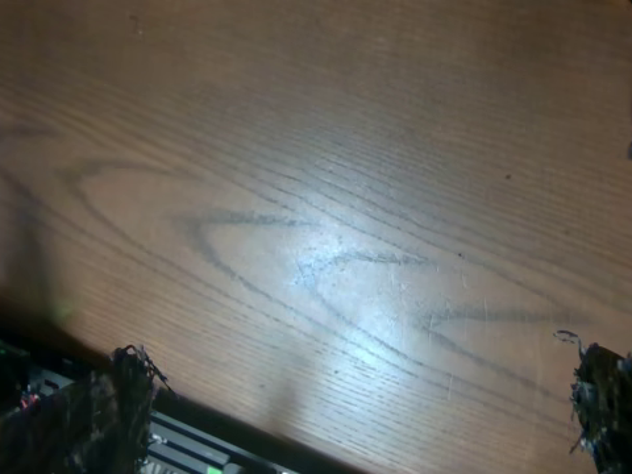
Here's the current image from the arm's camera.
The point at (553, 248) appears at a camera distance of 262 millimetres.
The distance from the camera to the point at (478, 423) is 314 millimetres.
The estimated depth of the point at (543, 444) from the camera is 302 millimetres.
